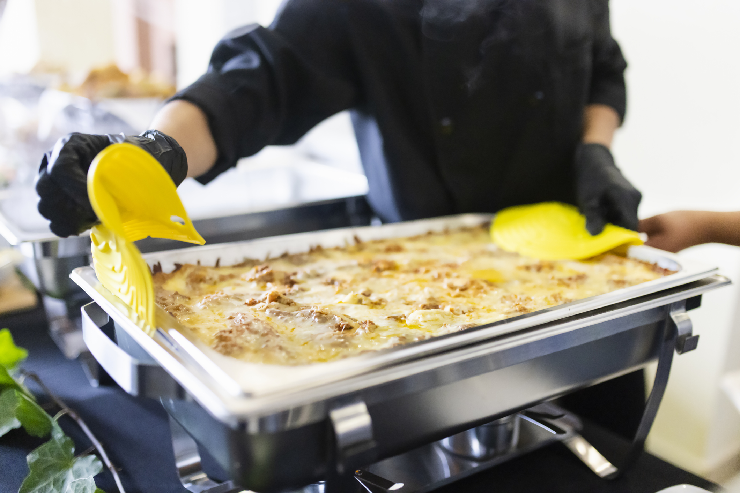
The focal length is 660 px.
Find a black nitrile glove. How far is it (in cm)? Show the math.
Pixel: (75, 168)
Edges: (39, 201), (174, 139)
Span in pixels = sqrt((174 - 39)^2 + (201 - 139)^2) = 149 px
Physical span ≈ 14.0 cm
Depth = focal length * physical span / span in pixels = 660 * 14.0 / 149 = 62.0 cm
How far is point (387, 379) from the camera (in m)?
0.55
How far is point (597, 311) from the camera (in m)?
0.69
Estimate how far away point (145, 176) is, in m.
0.61
